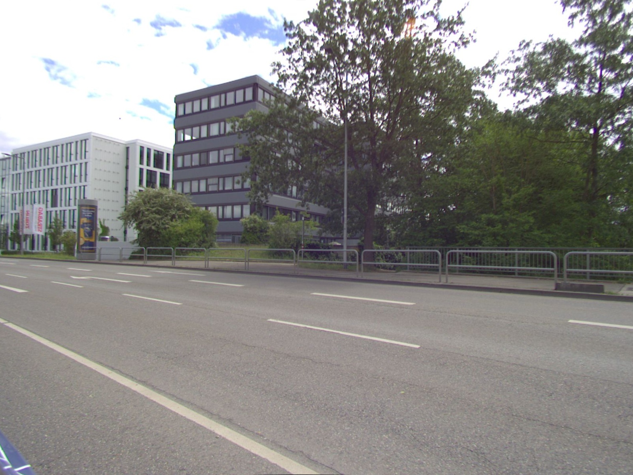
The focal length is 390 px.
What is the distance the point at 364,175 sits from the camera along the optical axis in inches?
772

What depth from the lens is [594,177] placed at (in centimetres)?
1892

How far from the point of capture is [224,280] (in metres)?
15.0

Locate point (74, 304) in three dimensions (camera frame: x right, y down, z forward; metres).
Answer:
(-5.89, 1.60, 9.44)

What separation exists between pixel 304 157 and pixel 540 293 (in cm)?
1342

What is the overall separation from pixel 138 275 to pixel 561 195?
1917 centimetres

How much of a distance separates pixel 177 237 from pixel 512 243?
21.5 meters

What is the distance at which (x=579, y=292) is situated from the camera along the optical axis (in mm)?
10106

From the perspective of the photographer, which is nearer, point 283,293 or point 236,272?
point 283,293

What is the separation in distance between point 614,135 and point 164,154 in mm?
65088

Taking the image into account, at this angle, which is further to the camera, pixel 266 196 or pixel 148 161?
pixel 148 161

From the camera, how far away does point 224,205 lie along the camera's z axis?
46.6 metres

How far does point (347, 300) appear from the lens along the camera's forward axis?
388 inches

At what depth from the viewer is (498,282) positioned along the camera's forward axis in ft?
41.8

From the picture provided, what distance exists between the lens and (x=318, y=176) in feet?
67.4

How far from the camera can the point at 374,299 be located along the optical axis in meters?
9.91

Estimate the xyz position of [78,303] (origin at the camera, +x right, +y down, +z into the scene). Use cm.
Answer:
(-583, 158, 950)

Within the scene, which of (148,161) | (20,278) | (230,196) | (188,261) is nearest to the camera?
(20,278)

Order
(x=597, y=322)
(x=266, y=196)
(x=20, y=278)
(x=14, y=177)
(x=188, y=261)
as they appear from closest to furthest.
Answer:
(x=597, y=322) → (x=20, y=278) → (x=266, y=196) → (x=188, y=261) → (x=14, y=177)

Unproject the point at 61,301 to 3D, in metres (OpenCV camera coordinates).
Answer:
(-6.59, 1.61, 10.00)

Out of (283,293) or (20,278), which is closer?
(283,293)

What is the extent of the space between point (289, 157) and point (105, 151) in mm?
53149

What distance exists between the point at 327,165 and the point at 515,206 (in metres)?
11.0
